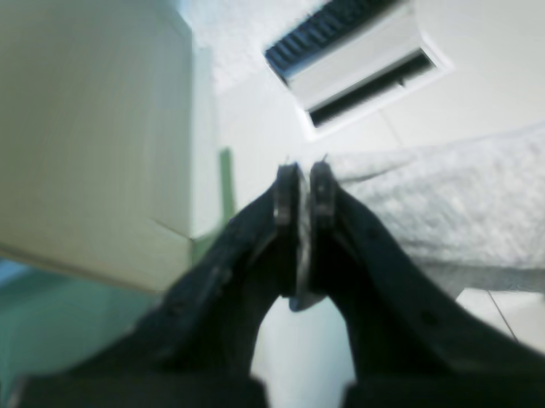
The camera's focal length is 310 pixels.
(1) Out of pixel (x=330, y=228) and pixel (x=428, y=316), which one is the farther away? Tell me briefly.
Solution: Looks like pixel (x=330, y=228).
